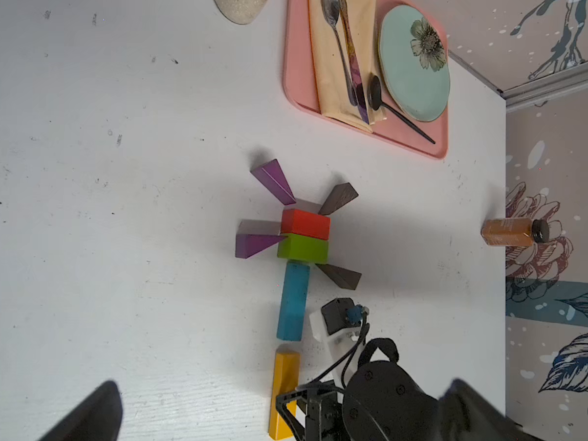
Operator: What is the distance between the camera and pixel (569, 292)?
Robot: Approx. 739 millimetres
Operator: Estimate how far from the lens pixel (452, 327) is.
Robot: Approx. 647 millimetres
Operator: Which is closer: pixel (391, 390), pixel (246, 191)?
Robot: Pixel (391, 390)
Operator: what is distance of pixel (75, 231) to the camera
Robot: Approx. 306 millimetres
